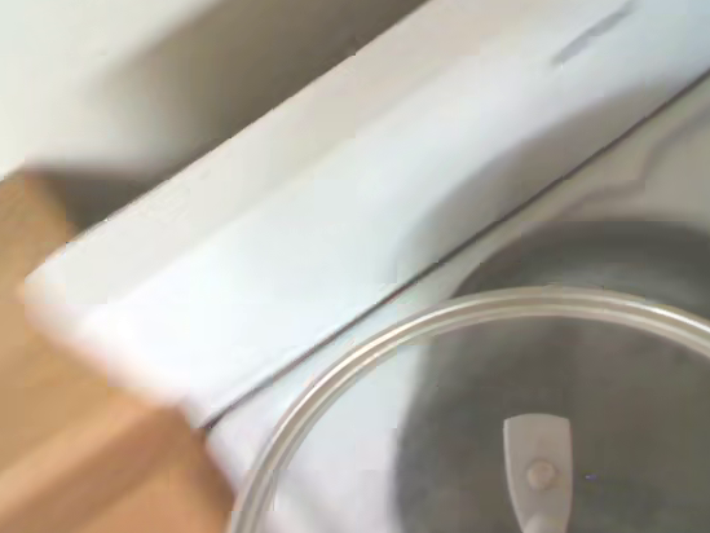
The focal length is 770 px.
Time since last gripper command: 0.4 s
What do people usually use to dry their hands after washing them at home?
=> A towel
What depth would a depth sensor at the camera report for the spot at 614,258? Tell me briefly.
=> 391 mm.
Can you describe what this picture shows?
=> A round glass lid with a metal rim and a pale handle lies on a light surface beside a long white ledge-like object, with a blurry brown object at the left.
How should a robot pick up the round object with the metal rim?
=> Gently, by its handle
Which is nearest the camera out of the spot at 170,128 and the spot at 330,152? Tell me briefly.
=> Going with the spot at 330,152.
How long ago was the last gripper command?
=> The last gripper command was 0.4 s ago.
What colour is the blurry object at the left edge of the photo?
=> Orange-brown
